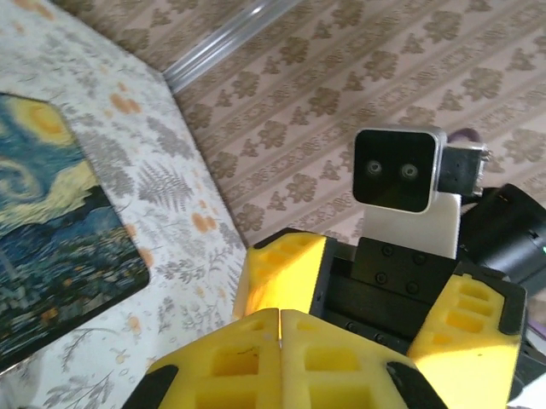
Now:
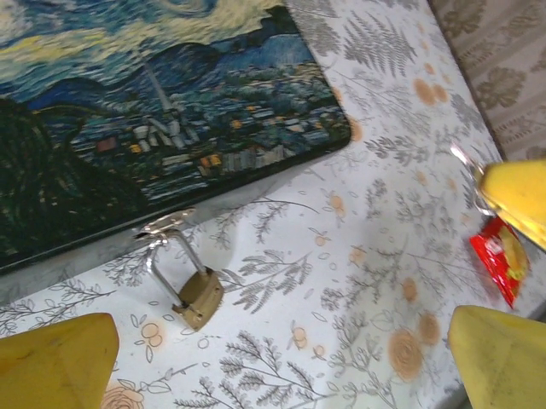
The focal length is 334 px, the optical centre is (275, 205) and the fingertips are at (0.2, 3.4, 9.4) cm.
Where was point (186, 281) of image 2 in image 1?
out of view
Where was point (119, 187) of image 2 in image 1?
out of view
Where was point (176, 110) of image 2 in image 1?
[21, 278]
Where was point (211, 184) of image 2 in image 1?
[50, 333]
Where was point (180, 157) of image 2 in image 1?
[26, 315]
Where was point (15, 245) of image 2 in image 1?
out of view
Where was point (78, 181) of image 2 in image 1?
out of view
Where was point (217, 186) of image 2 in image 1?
[54, 333]
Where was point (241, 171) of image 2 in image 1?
[72, 318]
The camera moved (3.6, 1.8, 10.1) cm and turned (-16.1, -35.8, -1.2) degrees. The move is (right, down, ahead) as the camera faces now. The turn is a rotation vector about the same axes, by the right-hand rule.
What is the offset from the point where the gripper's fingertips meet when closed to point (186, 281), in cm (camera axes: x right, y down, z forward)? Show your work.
Match in image 1: out of view, so can't triangulate
Depth ≈ 20.4 cm
Right of the camera = (x - centre x) * depth / focal length = (186 - 275) * 20.4 / 334 = -5.4 cm
Down from the camera = (y - centre y) * depth / focal length = (281 - 205) * 20.4 / 334 = 4.6 cm
From the fingertips = (right, down, depth) - fingertips = (-5.4, 4.6, 20.4) - (0.2, 3.4, 9.4) = (-5.6, 1.2, 11.0) cm
Between the fingers? no
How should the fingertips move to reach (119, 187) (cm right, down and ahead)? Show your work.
Match in image 1: out of view, so can't triangulate
Depth ≈ 11.8 cm
Right of the camera = (x - centre x) * depth / focal length = (119 - 275) * 11.8 / 334 = -5.5 cm
Down from the camera = (y - centre y) * depth / focal length = (187 - 205) * 11.8 / 334 = -0.6 cm
From the fingertips = (right, down, depth) - fingertips = (-5.5, -0.6, 11.8) - (0.2, 3.4, 9.4) = (-5.7, -4.0, 2.4) cm
Between the fingers? no
